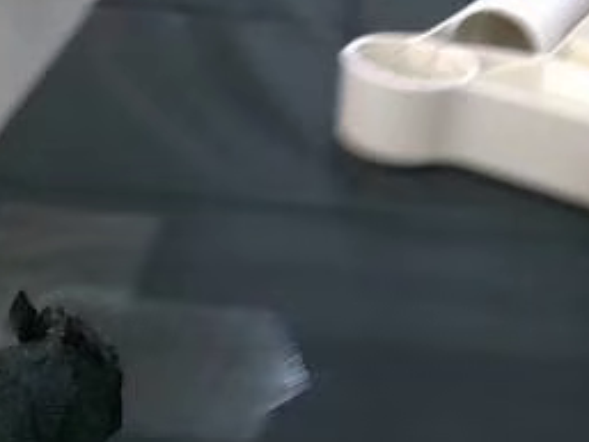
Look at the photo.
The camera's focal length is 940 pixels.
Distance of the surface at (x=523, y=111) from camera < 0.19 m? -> No.
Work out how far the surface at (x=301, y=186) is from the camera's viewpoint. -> Its depth is about 0.350 m.
